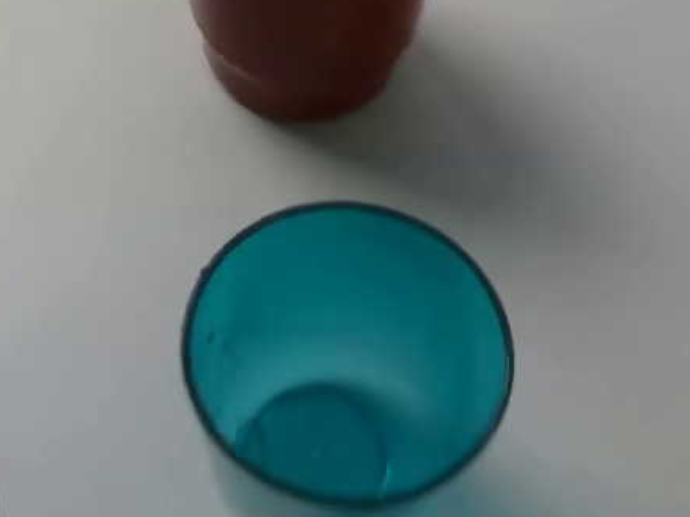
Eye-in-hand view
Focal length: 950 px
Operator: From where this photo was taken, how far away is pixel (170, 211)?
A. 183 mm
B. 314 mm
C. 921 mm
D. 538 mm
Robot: B
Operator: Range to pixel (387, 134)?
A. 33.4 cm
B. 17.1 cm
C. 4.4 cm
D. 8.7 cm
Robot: A
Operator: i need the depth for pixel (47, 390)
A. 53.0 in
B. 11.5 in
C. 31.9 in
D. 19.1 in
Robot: B
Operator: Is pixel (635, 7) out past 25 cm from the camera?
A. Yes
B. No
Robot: A
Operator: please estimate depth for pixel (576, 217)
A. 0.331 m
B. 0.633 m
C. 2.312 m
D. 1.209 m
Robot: A
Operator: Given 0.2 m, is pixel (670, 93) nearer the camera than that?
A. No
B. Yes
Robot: A
